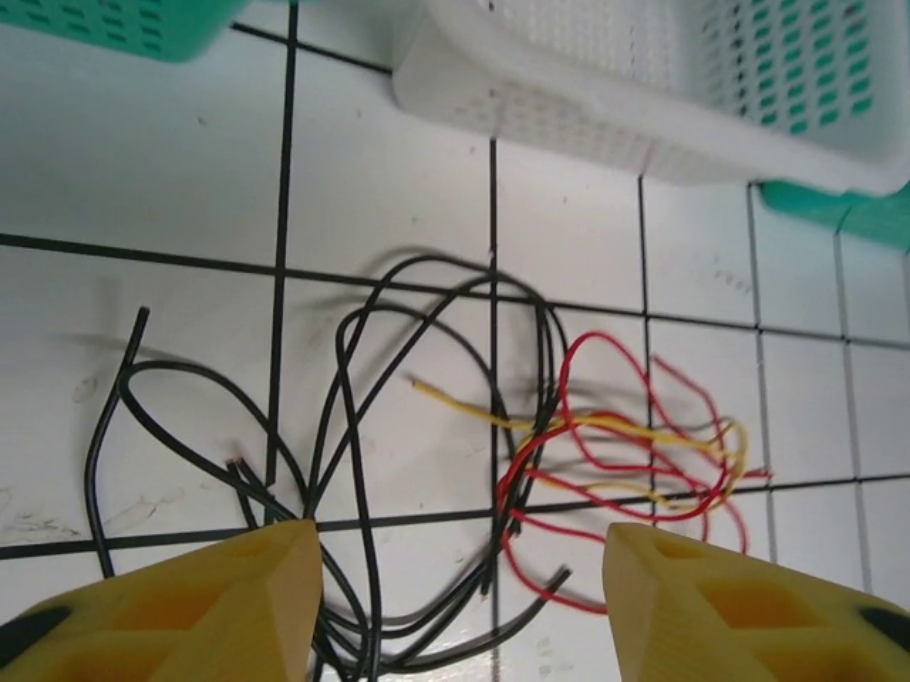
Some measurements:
Question: To hold on to the part of the teal basket at 159,29 with a single half-width crop, which side should I cut away, left or right?
Answer: right

Question: Should someone behind the camera, looking the same way, grab the teal basket at 159,29 with their right or left hand if they want to reach across their body?
Answer: right

